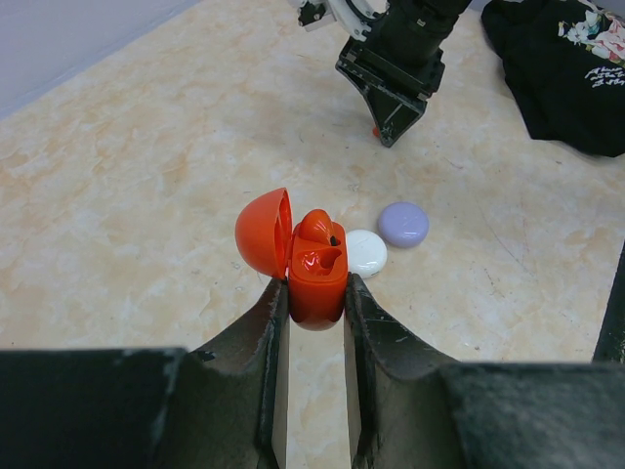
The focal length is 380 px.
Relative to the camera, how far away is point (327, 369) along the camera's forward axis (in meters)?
0.32

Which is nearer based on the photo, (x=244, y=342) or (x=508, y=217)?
(x=244, y=342)

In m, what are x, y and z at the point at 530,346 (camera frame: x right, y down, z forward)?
(0.184, 0.096, 0.327)

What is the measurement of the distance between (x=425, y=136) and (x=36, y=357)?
0.48 m

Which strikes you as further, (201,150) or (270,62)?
(270,62)

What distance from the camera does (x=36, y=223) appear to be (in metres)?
0.40

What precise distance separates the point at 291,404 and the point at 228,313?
0.10 metres

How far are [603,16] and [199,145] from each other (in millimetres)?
545

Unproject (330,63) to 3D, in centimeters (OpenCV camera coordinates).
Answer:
(1.9, -25.0, 55.2)

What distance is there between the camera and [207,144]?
460mm

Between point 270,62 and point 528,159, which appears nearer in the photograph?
point 528,159

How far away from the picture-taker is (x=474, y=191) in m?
0.42

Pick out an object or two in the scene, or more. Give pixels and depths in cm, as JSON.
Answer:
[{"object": "red earbud", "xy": [318, 228], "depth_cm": 14.1}, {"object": "red charging case", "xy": [317, 266], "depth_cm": 13.0}]

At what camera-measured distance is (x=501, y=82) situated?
20.82 inches

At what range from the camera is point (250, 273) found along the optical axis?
36.5 cm

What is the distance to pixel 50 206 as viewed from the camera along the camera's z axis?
40.9cm

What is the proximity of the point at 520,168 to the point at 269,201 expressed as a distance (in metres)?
0.40

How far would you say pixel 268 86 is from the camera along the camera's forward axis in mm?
521
